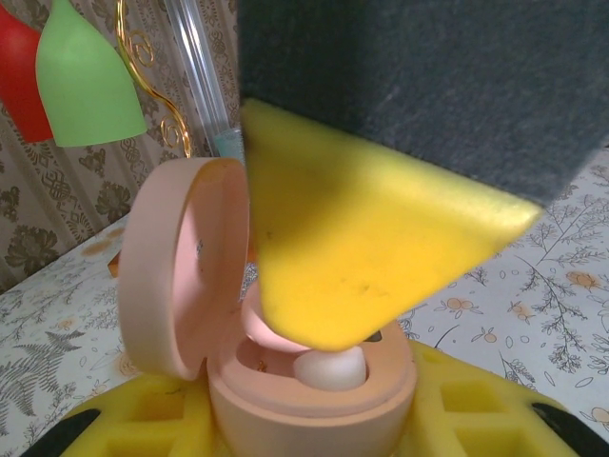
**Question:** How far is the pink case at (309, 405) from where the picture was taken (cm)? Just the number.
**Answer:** 5.4

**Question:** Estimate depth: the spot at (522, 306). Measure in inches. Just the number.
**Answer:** 11.5

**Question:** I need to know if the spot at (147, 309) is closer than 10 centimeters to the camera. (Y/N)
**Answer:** Y

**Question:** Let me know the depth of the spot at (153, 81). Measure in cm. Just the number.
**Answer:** 67.0

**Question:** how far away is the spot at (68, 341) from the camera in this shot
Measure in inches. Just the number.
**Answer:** 13.8

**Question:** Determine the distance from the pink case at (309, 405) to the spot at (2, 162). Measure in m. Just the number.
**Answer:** 0.570

